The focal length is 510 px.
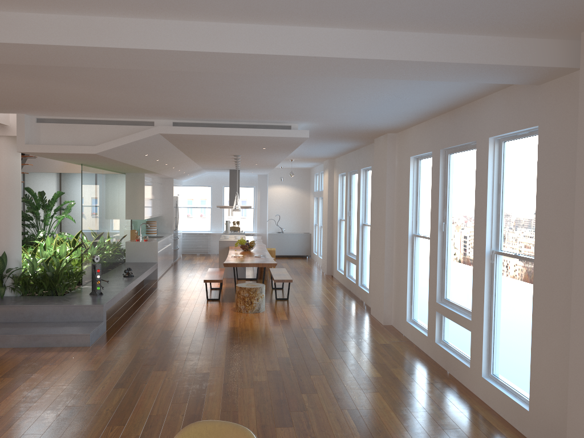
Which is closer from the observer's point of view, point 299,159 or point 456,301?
point 456,301

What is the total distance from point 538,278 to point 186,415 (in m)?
2.92

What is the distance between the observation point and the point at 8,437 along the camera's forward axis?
3694mm

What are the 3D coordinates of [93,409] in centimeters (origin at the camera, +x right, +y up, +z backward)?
(-164, -158, -419)

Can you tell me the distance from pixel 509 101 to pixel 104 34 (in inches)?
122

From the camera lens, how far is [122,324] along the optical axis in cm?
698

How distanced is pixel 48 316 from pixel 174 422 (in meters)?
3.34

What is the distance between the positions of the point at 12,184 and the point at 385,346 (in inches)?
215

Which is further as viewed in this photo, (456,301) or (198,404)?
(456,301)

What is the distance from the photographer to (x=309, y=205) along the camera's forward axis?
1570 cm

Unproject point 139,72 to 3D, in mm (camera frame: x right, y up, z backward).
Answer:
(-1154, 1106, -3824)

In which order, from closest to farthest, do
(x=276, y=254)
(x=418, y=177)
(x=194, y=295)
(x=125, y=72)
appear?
1. (x=125, y=72)
2. (x=418, y=177)
3. (x=194, y=295)
4. (x=276, y=254)

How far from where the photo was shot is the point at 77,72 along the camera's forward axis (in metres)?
3.83

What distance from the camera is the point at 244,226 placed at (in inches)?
637

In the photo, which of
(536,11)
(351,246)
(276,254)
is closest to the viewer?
(536,11)

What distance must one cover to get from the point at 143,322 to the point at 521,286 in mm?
5077

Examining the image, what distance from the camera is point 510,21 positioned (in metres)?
2.89

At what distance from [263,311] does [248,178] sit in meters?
8.59

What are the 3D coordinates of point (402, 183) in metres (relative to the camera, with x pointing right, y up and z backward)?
(1.48, 0.48, -6.77)

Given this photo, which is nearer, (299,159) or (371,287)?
(371,287)

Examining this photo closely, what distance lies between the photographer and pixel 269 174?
612 inches

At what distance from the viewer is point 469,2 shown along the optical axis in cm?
262

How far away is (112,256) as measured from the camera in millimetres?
9710
